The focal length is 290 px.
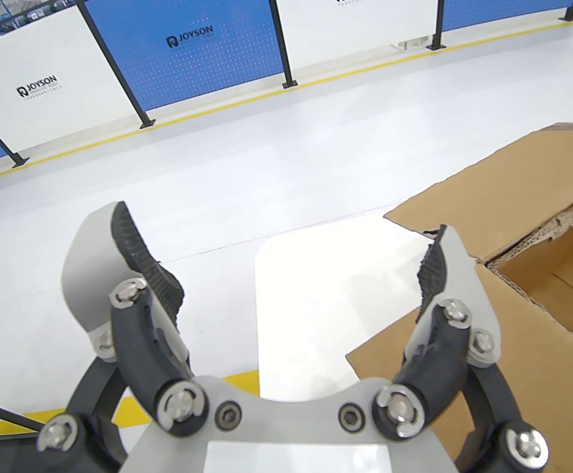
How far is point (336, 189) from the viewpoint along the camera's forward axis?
60.28 inches

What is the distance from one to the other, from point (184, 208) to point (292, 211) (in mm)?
653

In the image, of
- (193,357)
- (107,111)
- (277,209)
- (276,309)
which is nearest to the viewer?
(276,309)

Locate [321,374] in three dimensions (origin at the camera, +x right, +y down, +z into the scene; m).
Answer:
(0.045, 0.180, 0.393)

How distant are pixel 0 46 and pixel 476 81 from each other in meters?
3.71

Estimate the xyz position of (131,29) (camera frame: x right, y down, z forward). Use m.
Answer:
(-1.245, -1.644, 2.136)

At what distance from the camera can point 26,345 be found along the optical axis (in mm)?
1224

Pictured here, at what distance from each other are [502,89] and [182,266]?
7.752ft

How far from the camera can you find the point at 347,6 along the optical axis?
7.297 feet

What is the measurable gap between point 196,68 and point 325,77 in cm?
116.7

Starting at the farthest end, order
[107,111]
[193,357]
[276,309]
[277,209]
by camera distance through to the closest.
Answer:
[107,111]
[277,209]
[193,357]
[276,309]

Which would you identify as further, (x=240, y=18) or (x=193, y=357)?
(x=240, y=18)

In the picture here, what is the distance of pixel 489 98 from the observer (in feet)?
6.08

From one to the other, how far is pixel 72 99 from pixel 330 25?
92.07 inches

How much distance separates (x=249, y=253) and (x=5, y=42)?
2.69m

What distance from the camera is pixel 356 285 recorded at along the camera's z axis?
471 millimetres

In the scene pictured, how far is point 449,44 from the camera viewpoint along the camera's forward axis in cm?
258.6

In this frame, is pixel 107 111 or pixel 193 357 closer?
pixel 193 357

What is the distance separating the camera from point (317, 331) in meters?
0.43

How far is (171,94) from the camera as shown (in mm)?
2524

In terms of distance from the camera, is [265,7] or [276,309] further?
[265,7]

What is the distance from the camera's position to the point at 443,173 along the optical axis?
145.2cm

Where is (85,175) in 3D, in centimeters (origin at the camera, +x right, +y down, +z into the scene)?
(-155.3, -47.0, 218.1)
